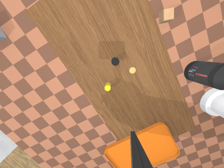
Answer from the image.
Tell me the distance between the camera and the cap at [115, 61].
Its depth is about 237 millimeters.
Tell me the distance between the camera and the coin at [132, 70].
Its depth is about 265 millimeters.
Tell me the distance between the camera and the point at [194, 145].
Its depth is about 357 millimeters.
